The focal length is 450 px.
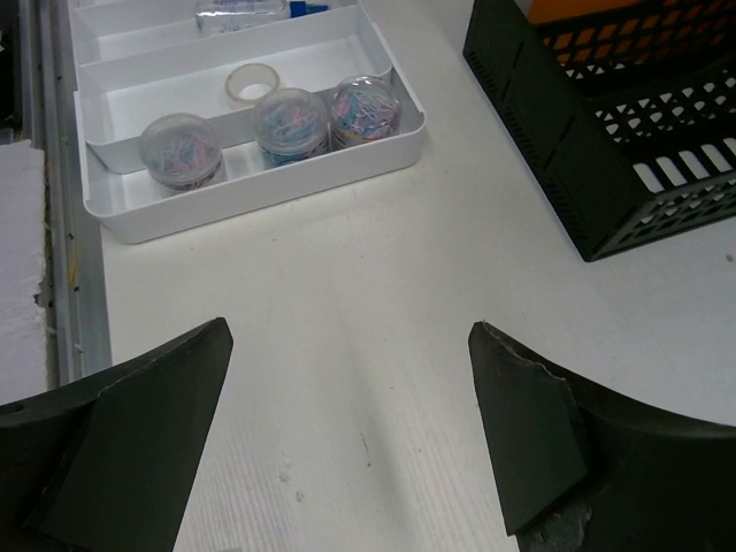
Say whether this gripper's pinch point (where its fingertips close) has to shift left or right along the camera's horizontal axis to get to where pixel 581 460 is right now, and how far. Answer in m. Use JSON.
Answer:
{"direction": "right", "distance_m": 0.042}

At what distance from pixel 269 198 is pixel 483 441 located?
24.4 cm

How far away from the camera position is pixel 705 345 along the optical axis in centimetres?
33.0

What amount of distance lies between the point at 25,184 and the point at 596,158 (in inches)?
18.10

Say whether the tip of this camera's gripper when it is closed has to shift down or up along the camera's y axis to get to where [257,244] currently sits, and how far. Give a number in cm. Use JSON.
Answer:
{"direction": "up", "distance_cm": 4.7}

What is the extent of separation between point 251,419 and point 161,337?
0.302 feet

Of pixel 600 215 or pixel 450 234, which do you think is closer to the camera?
pixel 600 215

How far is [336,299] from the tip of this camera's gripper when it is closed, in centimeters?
19.4

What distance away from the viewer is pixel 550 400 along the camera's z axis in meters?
0.088

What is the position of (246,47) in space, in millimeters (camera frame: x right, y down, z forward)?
(-118, -227, 432)

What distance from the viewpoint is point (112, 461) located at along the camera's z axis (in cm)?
8.3

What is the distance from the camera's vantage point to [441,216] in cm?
37.4

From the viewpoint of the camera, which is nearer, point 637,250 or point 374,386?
point 374,386

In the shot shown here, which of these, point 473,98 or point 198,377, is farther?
point 473,98

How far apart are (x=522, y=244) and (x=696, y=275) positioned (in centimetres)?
13.9

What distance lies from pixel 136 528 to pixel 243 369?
0.759ft

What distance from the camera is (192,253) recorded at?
14.09 inches

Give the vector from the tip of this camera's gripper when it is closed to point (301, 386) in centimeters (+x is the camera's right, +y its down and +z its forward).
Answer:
(-4.0, 5.6, 16.5)

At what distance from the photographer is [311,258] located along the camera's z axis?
1.171 feet

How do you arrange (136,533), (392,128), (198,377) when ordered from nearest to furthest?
(136,533)
(198,377)
(392,128)

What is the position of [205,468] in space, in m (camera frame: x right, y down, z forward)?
(-0.106, 0.121, 0.292)

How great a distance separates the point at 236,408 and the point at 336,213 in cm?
17.1

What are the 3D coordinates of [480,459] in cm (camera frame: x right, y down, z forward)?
(7.4, 11.7, 29.6)

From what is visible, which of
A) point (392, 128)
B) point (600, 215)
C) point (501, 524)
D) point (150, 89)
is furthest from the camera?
point (150, 89)

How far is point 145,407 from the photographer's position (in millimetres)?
95

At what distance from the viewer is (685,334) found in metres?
0.334

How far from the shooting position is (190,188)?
0.342 m
